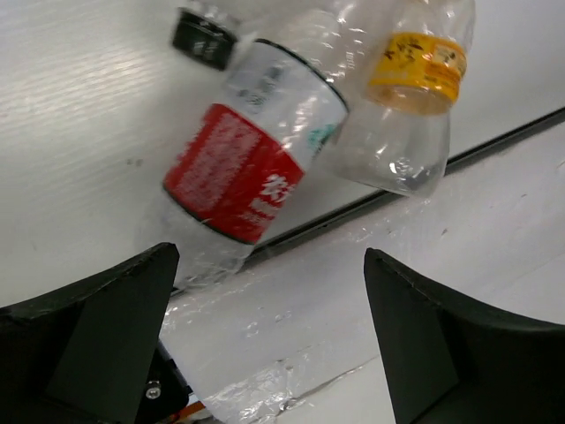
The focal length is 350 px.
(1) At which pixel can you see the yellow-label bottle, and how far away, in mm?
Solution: (410, 79), 187 millimeters
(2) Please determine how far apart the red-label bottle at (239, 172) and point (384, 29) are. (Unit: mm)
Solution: approx. 145 millimeters
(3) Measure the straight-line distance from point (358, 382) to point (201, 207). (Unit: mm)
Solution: approx. 247 millimeters
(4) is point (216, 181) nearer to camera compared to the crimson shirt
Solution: not visible
